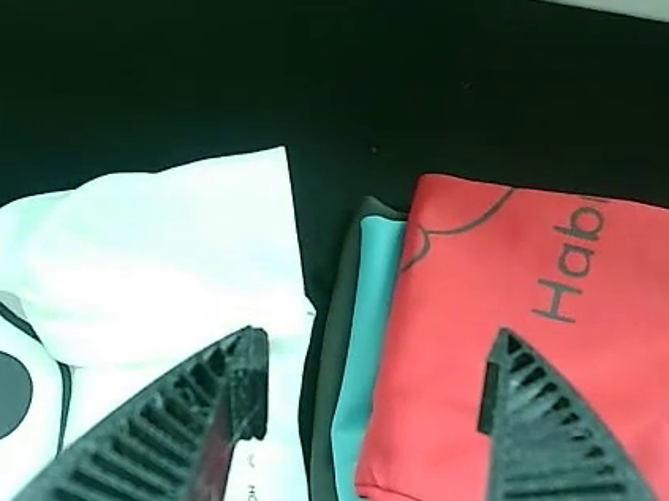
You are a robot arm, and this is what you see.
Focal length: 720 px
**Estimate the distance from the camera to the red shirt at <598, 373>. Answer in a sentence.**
The image puts the red shirt at <598, 373> at a depth of 27.6 cm.

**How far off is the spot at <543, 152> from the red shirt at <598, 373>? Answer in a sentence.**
The distance separating the red shirt at <598, 373> and the spot at <543, 152> is roughly 12.9 cm.

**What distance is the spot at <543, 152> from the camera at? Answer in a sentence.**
The spot at <543, 152> appears at a camera distance of 36.3 cm.

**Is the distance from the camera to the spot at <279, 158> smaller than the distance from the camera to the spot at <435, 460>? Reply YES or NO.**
NO.

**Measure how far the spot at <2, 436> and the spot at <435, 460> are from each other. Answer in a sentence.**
Measured point to point, the spot at <2, 436> and the spot at <435, 460> are 17.7 cm apart.

